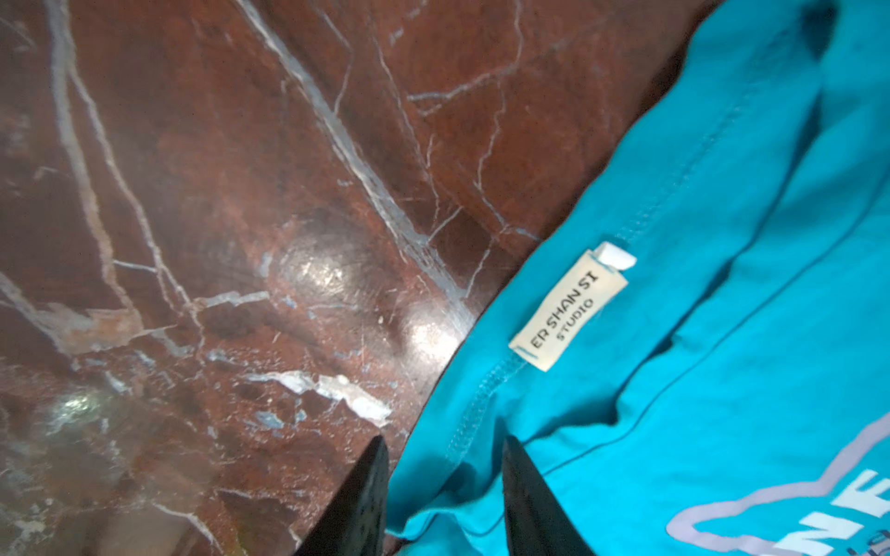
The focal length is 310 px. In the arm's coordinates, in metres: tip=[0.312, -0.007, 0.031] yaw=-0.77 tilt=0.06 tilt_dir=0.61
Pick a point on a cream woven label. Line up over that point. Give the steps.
Cream woven label: pixel (591, 282)
Going straight down, the gripper lands at: (439, 395)
Error right in the picture ≈ 0.046 m
Error up in the picture ≈ 0.045 m
Picture right, in the arm's axes = (cos(yaw), sin(yaw)) = (cos(-0.77), sin(-0.77)) = (0.718, -0.696)
Picture up, in the arm's axes = (-sin(yaw), cos(yaw)) = (0.696, 0.718)
Move = error right × picture right + error up × picture up = 0.046 × (0.718, -0.696) + 0.045 × (0.696, 0.718) = (0.064, 0.000) m
New position = tip + move = (0.312, -0.007) + (0.064, 0.000) = (0.376, -0.007) m
Length of the move = √(0.064² + 0.000²) = 0.064 m
Lined up to begin with (within 0.02 m)? 0.064 ≥ 0.02, so no
